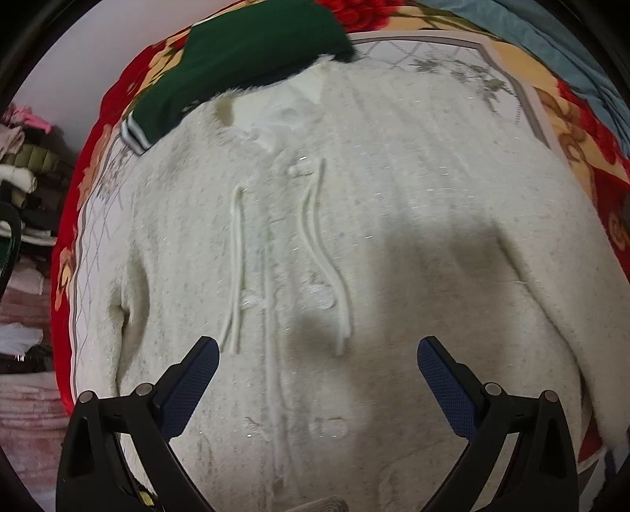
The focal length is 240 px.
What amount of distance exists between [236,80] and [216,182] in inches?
6.86

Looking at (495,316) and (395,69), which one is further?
(395,69)

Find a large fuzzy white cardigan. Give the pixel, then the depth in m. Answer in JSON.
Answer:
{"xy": [394, 244], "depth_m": 0.194}

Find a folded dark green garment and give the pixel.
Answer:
(244, 59)

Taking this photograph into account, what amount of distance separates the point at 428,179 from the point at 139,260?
363mm

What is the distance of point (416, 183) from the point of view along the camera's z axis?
0.199 m

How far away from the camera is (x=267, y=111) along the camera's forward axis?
253mm

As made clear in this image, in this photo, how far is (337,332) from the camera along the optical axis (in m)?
0.197

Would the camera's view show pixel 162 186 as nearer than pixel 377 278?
No

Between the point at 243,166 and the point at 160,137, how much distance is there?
0.713 ft

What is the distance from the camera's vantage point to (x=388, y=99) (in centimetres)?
22.2

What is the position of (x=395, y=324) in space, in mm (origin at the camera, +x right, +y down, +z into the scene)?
(67, 45, 184)

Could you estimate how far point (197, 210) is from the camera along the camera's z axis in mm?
253

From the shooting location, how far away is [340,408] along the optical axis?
7.22 inches

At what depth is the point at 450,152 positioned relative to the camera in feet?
0.639

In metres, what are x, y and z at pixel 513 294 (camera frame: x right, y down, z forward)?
(0.176, 0.022, 0.158)

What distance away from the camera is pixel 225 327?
22.4 cm

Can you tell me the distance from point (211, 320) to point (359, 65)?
37.2 centimetres
